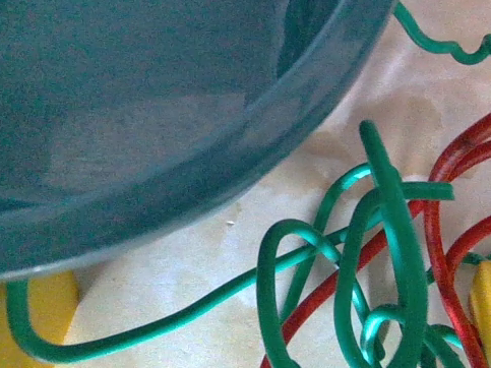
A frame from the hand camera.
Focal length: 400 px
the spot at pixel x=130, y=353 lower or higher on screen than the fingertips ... lower
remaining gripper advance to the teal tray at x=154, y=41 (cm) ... 4.7
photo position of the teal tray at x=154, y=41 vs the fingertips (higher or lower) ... higher
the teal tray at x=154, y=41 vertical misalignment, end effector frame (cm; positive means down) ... -4.5
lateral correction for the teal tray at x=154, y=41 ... left
